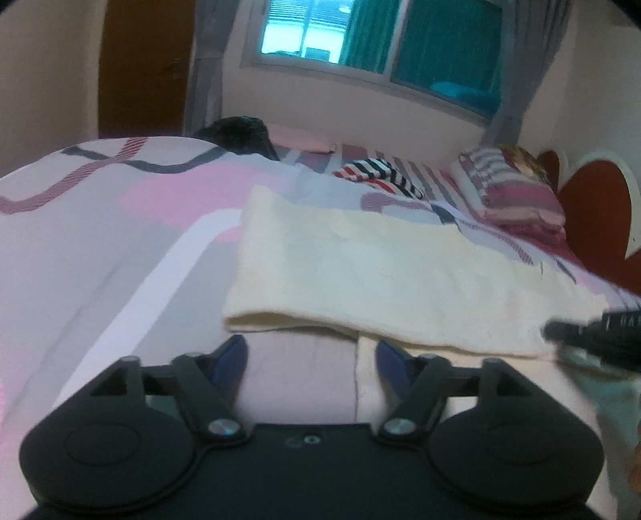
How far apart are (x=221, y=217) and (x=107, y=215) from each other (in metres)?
0.106

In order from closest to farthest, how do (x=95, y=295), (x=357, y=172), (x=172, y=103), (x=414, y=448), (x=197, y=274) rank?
(x=414, y=448) < (x=95, y=295) < (x=197, y=274) < (x=357, y=172) < (x=172, y=103)

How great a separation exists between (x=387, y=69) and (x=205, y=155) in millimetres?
1674

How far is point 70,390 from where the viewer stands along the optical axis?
0.100 metres

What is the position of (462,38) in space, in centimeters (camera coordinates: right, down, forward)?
(94.3, -148.5, 128.2)

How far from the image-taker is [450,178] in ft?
5.274

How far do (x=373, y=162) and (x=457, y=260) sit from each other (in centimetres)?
66.4

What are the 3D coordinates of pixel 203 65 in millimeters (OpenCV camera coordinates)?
(-663, -1228, 1382)

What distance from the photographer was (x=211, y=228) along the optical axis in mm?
234

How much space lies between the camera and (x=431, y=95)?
1537 mm

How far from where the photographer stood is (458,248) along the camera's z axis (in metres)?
0.297

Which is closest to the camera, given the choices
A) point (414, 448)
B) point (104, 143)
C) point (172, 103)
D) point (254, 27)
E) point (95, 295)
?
point (414, 448)

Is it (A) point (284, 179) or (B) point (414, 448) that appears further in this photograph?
(A) point (284, 179)

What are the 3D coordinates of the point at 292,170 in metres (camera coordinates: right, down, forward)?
(-0.029, -0.134, 0.382)

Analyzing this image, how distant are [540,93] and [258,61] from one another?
1.892 m

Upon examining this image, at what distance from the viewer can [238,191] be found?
300 millimetres

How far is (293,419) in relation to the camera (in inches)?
5.01

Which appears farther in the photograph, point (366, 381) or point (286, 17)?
point (286, 17)

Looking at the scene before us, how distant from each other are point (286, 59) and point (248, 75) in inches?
10.05

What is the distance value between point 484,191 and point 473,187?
10.5cm

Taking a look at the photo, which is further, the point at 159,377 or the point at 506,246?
the point at 506,246

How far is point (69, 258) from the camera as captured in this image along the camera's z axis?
16.3 cm

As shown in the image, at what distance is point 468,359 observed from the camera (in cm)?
17.8
